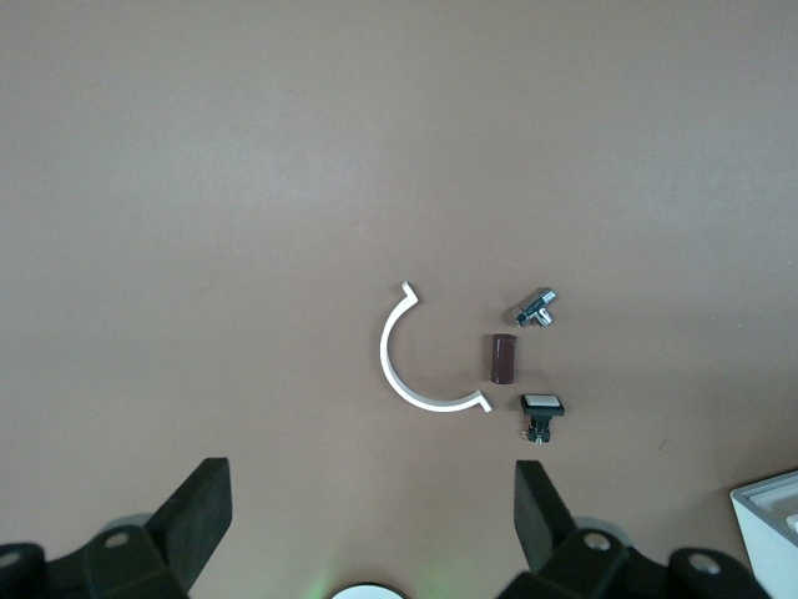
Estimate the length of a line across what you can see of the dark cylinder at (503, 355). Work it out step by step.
True size ≈ 6.5 cm
Edges: (502, 383), (504, 334)
Size in the image = √((504 − 502)² + (383 − 334)²) = 49 px
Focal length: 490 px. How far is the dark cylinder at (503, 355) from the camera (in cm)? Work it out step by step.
Depth = focal length × true size ÷ size in the image = 490 × 6.5 ÷ 49 = 65.0 cm
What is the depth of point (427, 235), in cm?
62.0
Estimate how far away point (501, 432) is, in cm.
65.7
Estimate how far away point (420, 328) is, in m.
0.639
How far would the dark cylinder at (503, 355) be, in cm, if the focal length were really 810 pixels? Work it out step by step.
Depth = focal length × true size ÷ size in the image = 810 × 6.5 ÷ 49 = 107.4 cm
